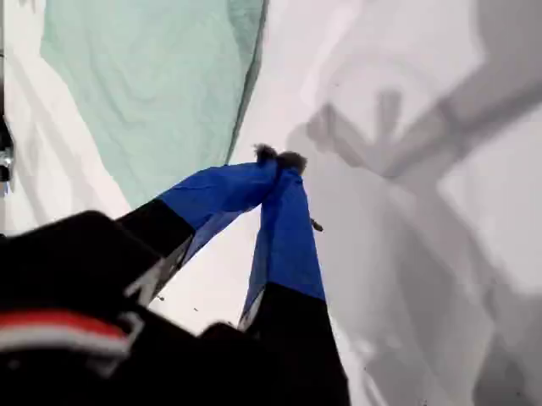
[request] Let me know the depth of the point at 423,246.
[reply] about 16 cm
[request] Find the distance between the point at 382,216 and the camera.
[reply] about 17 cm
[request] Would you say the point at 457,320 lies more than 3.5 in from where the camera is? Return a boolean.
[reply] true
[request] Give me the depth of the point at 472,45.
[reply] about 13 cm
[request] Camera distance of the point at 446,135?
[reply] about 14 cm
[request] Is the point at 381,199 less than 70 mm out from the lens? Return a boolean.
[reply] false
